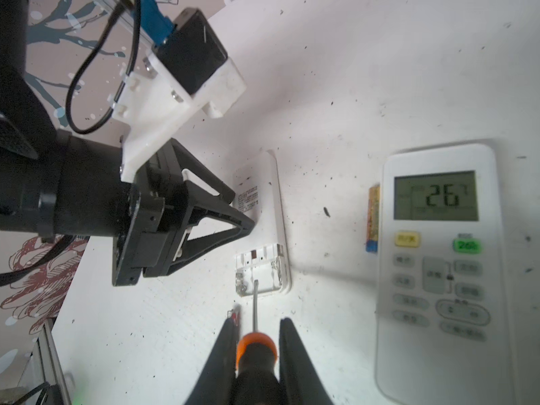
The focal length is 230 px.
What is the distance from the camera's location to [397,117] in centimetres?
17.7

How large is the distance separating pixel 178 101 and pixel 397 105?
16.1 centimetres

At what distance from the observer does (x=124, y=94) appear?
120 mm

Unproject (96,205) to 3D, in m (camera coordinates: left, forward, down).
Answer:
(0.100, 0.126, 0.002)

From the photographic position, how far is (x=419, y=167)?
143mm

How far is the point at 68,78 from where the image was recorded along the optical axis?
0.507 metres

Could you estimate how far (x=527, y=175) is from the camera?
5.02 inches

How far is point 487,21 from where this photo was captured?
16.2 centimetres

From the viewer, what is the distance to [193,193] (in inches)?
5.53

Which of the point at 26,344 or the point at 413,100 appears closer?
the point at 413,100

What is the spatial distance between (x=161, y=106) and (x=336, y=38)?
8.09 inches

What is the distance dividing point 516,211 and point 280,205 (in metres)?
0.148

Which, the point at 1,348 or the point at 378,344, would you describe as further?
the point at 1,348

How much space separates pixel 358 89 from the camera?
205 millimetres

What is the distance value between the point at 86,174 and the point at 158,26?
84mm

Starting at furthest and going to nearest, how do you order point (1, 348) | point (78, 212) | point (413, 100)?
1. point (1, 348)
2. point (413, 100)
3. point (78, 212)

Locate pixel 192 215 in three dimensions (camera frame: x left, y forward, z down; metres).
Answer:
(0.051, 0.145, 0.008)
